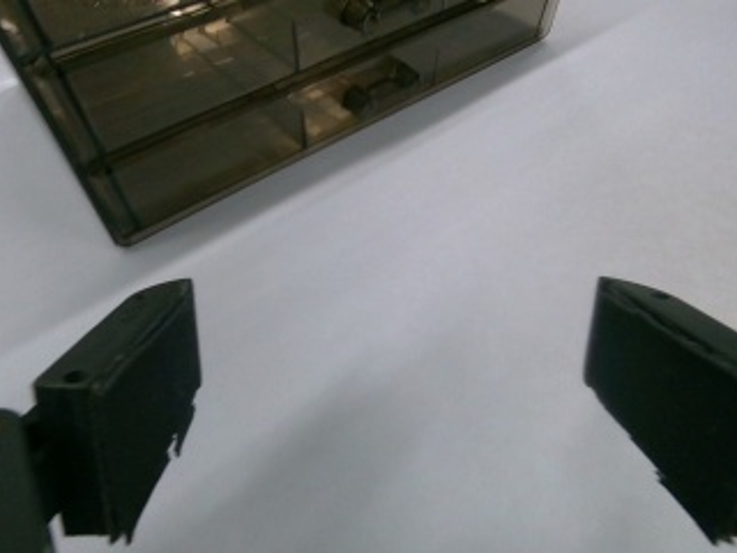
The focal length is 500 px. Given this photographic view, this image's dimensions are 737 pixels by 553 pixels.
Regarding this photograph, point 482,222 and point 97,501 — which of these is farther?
point 482,222

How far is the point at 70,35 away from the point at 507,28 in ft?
0.641

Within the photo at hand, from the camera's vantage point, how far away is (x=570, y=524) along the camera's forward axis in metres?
0.128

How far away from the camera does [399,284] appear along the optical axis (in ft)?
0.560

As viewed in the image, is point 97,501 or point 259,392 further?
point 259,392

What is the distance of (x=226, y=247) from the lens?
178mm

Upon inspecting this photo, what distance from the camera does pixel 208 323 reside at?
0.159 meters

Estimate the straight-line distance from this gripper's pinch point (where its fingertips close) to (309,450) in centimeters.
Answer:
5.0

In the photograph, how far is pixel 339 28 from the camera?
0.176 meters

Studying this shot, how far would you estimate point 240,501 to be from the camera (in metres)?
0.128

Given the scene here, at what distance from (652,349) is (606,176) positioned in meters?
0.144

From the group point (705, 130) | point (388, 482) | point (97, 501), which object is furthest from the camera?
point (705, 130)

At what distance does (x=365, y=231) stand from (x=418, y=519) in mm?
98

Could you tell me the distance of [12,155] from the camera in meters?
0.203

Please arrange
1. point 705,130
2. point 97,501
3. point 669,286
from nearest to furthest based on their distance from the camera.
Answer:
point 97,501
point 669,286
point 705,130

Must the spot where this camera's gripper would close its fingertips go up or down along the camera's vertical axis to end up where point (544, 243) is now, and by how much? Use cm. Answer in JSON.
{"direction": "up", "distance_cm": 2.0}

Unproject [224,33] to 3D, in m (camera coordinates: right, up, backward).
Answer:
(-0.044, 0.074, -0.149)

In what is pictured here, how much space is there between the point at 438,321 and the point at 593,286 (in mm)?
55

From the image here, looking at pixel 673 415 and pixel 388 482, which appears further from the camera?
pixel 388 482

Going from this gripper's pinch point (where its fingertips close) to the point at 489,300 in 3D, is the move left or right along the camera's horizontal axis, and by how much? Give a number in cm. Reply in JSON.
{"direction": "right", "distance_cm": 3.7}

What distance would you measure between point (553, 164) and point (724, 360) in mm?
153

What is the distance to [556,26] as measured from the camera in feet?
0.905

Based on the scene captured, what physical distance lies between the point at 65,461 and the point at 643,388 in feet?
0.284

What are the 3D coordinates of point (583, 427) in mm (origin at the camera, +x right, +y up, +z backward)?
(60, -42, -143)

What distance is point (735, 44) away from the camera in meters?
0.268

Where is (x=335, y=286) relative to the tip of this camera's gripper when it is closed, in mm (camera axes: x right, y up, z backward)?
(-14, 4, -55)

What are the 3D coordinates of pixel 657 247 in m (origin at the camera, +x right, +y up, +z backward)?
(0.103, 0.010, -0.184)
